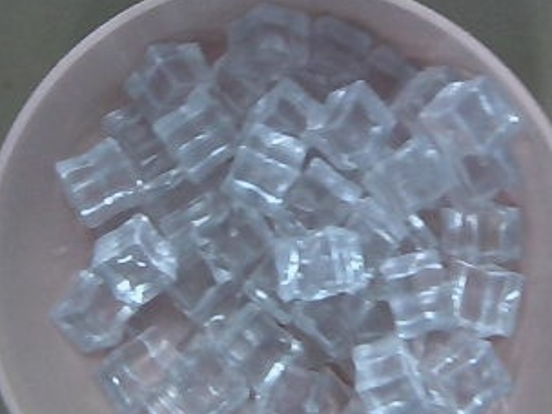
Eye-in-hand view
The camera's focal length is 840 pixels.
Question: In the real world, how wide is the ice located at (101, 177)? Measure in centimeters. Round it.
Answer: 3

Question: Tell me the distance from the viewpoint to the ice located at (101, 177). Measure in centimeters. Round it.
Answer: 31

